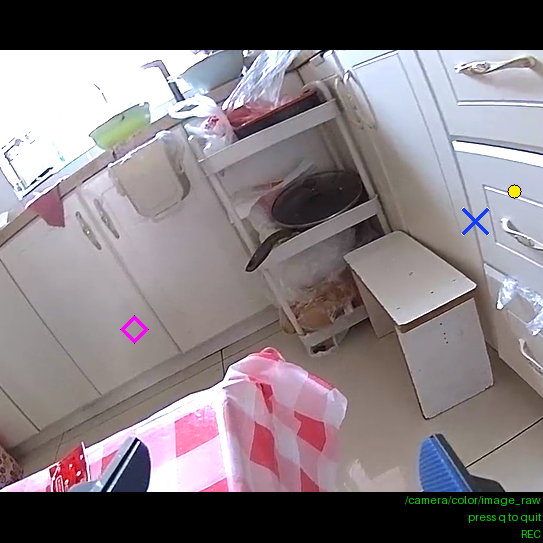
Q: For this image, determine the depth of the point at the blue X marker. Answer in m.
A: 0.61 metres
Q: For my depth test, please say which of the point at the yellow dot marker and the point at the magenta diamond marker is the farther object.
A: the point at the magenta diamond marker
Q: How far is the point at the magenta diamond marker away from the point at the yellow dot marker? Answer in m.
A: 1.19 metres
